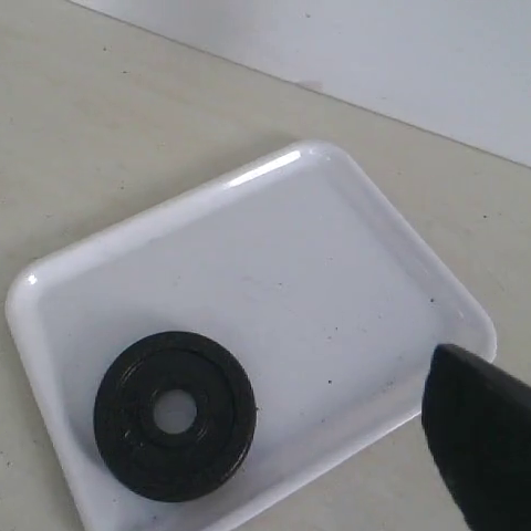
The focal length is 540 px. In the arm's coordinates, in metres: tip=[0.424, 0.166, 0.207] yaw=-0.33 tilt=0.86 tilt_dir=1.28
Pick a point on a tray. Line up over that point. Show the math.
Tray: at (289, 267)
Where the gripper would land: (204, 481)
Gap right in the picture ~ 0.059 m
Gap up in the picture ~ 0.140 m
Picture right, in the arm's axes = (cos(yaw), sin(yaw)) = (cos(-0.33), sin(-0.33)) = (0.946, -0.324)
Picture up, in the arm's axes = (-sin(yaw), cos(yaw)) = (0.324, 0.946)
Move = gap right * picture right + gap up * picture up = 0.059 * (0.946, -0.324) + 0.140 * (0.324, 0.946) = (0.101, 0.113) m
Goal = tip + move = (0.424, 0.166) + (0.101, 0.113) = (0.525, 0.279) m
Length of the move = sqrt(0.101**2 + 0.113**2) = 0.152 m
Lined up to begin with (within 0.02 m)? 0.152 >= 0.02, so no
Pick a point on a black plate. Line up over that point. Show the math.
Black plate: at (175, 415)
Where the gripper would land: (204, 481)
Gap right in the picture ~ -0.018 m
Gap up in the picture ~ 0.037 m
Picture right, in the arm's axes = (cos(yaw), sin(yaw)) = (cos(-0.33), sin(-0.33)) = (0.946, -0.324)
Picture up, in the arm's axes = (-sin(yaw), cos(yaw)) = (0.324, 0.946)
Move = gap right * picture right + gap up * picture up = -0.018 * (0.946, -0.324) + 0.037 * (0.324, 0.946) = (-0.005, 0.041) m
Goal = tip + move = (0.424, 0.166) + (-0.005, 0.041) = (0.419, 0.207) m
Length of the move = sqrt((-0.005)**2 + 0.041**2) = 0.041 m
Lined up to begin with (within 0.02 m)? 0.041 >= 0.02, so no
